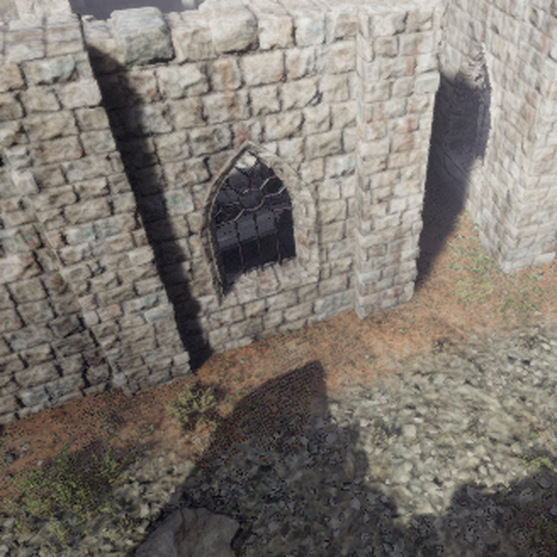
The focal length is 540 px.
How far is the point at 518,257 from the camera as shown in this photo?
12090 mm

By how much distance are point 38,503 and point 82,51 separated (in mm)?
6720

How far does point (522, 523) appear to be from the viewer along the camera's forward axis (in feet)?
26.5

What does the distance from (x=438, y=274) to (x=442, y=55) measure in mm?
5898

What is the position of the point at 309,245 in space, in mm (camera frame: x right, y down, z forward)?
(690, -642, 10567)

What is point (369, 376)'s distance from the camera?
10706 millimetres

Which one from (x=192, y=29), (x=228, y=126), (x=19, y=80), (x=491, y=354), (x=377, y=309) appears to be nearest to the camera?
(x=19, y=80)

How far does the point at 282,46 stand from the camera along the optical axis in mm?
7914

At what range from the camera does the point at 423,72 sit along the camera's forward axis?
27.5 ft

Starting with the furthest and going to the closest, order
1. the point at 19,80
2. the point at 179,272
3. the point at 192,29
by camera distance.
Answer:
the point at 179,272
the point at 192,29
the point at 19,80

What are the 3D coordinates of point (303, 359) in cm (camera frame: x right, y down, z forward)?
(59, 166, 1123)

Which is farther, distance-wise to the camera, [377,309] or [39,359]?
[377,309]

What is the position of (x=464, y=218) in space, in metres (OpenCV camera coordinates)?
(5.13, -1.65, 14.19)

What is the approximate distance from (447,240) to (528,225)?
2475mm

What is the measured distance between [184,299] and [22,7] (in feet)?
34.4

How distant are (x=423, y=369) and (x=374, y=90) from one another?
548cm

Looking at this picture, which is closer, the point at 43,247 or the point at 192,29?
the point at 192,29

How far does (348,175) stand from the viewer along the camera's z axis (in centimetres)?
971

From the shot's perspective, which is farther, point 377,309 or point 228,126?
point 377,309

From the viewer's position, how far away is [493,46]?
11486mm

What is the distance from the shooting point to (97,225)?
8526mm

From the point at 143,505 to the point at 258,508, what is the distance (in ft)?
6.17

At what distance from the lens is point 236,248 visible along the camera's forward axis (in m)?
13.5
